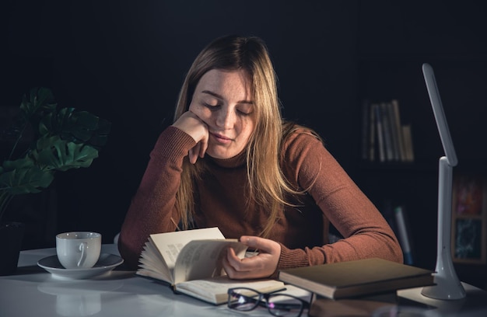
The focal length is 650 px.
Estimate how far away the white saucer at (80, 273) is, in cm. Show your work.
Edge pixels: (37, 264), (123, 262)
Real size ≈ 19.1 cm
Size in pixels = √((123 - 37)² + (264 - 262)²) = 86 px
Depth = focal length · real size / size in pixels = 650 · 19.1 / 86 = 144.4 cm
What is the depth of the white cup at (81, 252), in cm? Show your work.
Edge pixels: (55, 250), (101, 250)
Real size ≈ 10.0 cm
Size in pixels = 101 - 55 = 46 px
Depth = focal length · real size / size in pixels = 650 · 10.0 / 46 = 141.3 cm
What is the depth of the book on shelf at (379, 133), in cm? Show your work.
Edge pixels: (377, 104), (382, 161)
Real size ≈ 26.0 cm
Size in pixels = √((382 - 377)² + (161 - 104)²) = 57 px
Depth = focal length · real size / size in pixels = 650 · 26.0 / 57 = 296.5 cm
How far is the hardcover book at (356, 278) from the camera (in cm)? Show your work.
Edge pixels: (295, 286), (429, 270)
Real size ≈ 23.9 cm
Size in pixels = √((429 - 295)² + (286 - 270)²) = 135 px
Depth = focal length · real size / size in pixels = 650 · 23.9 / 135 = 115.1 cm
